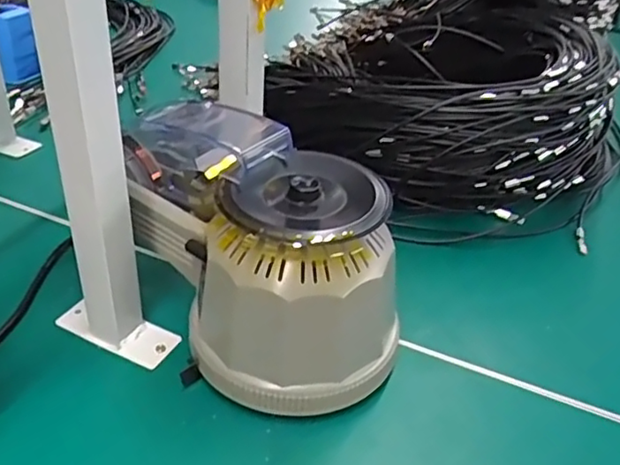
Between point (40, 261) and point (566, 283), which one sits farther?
point (566, 283)

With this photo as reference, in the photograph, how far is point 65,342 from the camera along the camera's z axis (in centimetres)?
48.4

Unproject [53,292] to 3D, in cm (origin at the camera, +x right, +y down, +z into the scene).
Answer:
(-21.8, 5.1, 52.5)

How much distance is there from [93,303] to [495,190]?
0.433 meters

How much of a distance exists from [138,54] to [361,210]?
705 mm

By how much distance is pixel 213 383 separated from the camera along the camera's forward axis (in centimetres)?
45.3

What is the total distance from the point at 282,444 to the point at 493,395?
16.9cm

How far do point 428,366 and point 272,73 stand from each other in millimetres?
471

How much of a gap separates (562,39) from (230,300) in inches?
22.49

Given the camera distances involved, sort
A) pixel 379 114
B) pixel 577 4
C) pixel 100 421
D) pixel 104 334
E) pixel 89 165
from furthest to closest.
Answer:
pixel 577 4, pixel 379 114, pixel 104 334, pixel 100 421, pixel 89 165

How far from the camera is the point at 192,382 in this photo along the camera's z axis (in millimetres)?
460

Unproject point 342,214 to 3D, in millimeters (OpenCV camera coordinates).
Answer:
(22, -12, 414)

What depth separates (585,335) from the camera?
0.623 m

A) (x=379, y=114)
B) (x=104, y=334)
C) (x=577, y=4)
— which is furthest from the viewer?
(x=577, y=4)

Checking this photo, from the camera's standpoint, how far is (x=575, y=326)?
0.627m

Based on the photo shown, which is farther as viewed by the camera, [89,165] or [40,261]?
[40,261]

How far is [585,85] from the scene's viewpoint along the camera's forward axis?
63.5 cm

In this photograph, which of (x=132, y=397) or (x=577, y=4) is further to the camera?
(x=577, y=4)

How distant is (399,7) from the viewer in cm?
114.6

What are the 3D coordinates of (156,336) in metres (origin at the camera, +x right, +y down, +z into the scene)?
(-0.123, 0.084, 0.496)

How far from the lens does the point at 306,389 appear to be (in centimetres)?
42.7

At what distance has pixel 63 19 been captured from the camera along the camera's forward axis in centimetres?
33.8

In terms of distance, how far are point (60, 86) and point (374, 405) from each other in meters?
0.303
